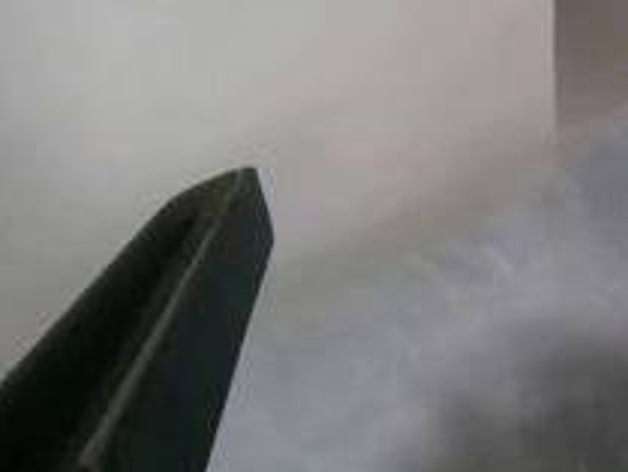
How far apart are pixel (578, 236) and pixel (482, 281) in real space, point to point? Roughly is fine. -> Approximately 3 in.
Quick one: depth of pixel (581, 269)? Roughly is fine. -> The camera is 27 in from pixel (581, 269).
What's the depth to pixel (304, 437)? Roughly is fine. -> Maybe 28 in.
